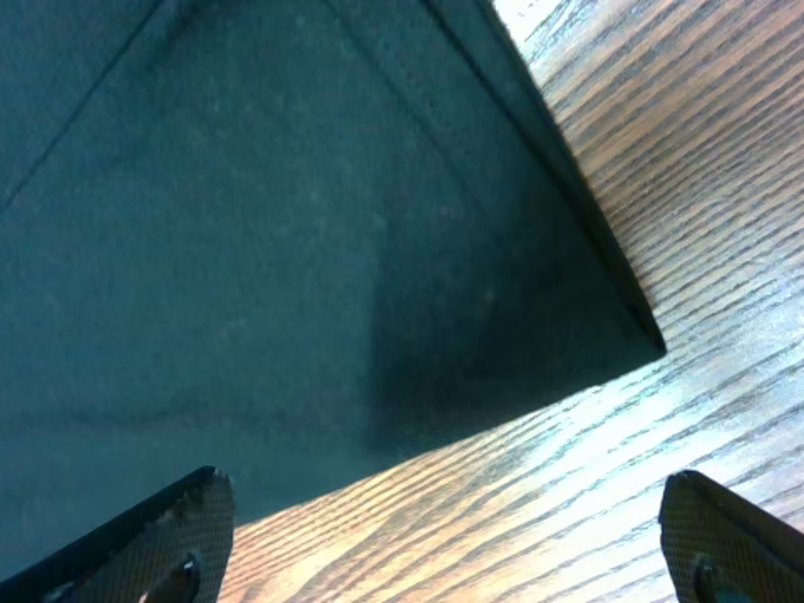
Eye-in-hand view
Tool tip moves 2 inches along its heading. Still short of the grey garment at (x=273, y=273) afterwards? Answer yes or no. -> Yes.
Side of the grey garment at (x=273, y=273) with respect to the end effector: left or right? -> left
